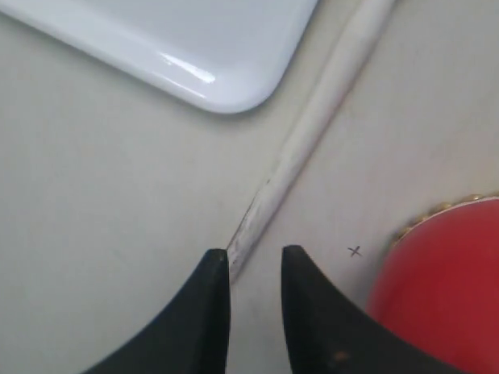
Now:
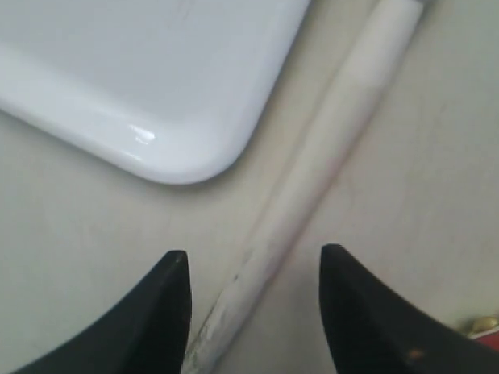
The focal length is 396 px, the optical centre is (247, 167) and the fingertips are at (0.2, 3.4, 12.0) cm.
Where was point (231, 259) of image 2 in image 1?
[265, 168]
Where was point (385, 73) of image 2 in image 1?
[377, 28]
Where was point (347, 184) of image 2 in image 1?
[349, 111]
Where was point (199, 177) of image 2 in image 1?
[245, 107]
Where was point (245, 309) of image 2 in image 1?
[274, 204]
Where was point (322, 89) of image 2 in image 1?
[332, 41]
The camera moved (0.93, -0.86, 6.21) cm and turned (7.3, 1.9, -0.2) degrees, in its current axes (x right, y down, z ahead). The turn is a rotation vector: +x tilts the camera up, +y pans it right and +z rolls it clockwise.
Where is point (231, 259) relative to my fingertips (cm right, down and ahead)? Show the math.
Match in image 1: (265, 168)
Lens distortion: small
With the camera's turn undone = (265, 168) rotated by (-7.3, -1.9, 0.2) degrees = (252, 219)
Parallax in y = 219 - 259 = -40 px
Pixels from centre = 219 - 167 = 52 px
Depth = (focal length * move down - pixels from centre * move ahead) / parallax = (396 * (-0.86) - 52 * 6.21) / (-40) = (-340.56 - 322.92) / (-40) = -663.48 / (-40) = 16.6 cm
Right of the camera = (x - centre x) * depth / focal length = (231 - 247) * 16.6 / 396 = -0.7 cm
Down from the camera = (y - centre y) * depth / focal length = (259 - 167) * 16.6 / 396 = 3.9 cm
Offset = (right, down, depth) - fingertips = (-0.7, 3.9, 16.6) - (0.2, 3.4, 12.0) = (-0.9, 0.5, 4.6) cm
If I closed now, would that point be between the fingertips? no
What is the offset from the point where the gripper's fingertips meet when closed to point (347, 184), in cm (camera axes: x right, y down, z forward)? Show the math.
Match in image 1: (349, 111)
Lens distortion: small
With the camera's turn undone = (349, 111) rotated by (-7.3, -1.9, 0.2) degrees = (334, 162)
Parallax in y = 162 - 184 = -22 px
Pixels from centre = 162 - 167 = -5 px
Depth = (focal length * move down - pixels from centre * move ahead) / parallax = (396 * (-0.86) - (-5) * 6.21) / (-22) = (-340.56 - (-31.05)) / (-22) = -309.51 / (-22) = 14.1 cm
Right of the camera = (x - centre x) * depth / focal length = (347 - 247) * 14.1 / 396 = 3.6 cm
Down from the camera = (y - centre y) * depth / focal length = (184 - 167) * 14.1 / 396 = 0.6 cm
Offset = (right, down, depth) - fingertips = (3.6, 0.6, 14.1) - (0.2, 3.4, 12.0) = (3.4, -2.8, 2.1) cm
If I closed now, would that point be between the fingertips? no
